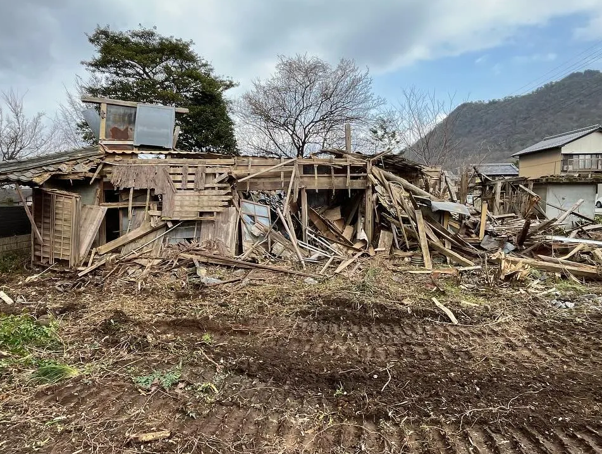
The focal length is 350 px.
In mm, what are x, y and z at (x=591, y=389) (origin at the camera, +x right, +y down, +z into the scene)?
(3054, 1702, 3728)

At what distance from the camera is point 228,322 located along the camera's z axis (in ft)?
19.1

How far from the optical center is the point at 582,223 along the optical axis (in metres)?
12.7

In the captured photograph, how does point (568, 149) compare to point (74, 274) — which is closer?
point (74, 274)

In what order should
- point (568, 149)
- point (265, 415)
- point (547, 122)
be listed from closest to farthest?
point (265, 415) → point (568, 149) → point (547, 122)

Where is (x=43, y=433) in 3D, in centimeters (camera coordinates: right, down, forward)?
(-230, 183, 313)

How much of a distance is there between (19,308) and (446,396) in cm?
736

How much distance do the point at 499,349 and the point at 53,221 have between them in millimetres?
10379

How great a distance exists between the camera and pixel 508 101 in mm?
58517

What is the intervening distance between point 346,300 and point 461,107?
23.4 metres

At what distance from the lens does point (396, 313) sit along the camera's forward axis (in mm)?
6192

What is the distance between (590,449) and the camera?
9.42ft

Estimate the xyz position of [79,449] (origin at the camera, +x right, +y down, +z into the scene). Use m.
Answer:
(-1.84, 1.84, 2.93)

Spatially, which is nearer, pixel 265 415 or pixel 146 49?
pixel 265 415

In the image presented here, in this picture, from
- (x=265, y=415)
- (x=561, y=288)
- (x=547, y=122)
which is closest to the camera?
(x=265, y=415)

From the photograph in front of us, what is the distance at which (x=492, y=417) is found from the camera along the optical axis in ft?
10.7

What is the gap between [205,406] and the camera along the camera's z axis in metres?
3.54

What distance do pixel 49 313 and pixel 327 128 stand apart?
1767 centimetres

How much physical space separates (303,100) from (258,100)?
2.78 metres

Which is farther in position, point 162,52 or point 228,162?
point 162,52

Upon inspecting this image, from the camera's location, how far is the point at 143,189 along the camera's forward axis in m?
9.51

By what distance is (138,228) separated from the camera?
9.40m

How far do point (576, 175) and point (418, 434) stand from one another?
90.7 ft
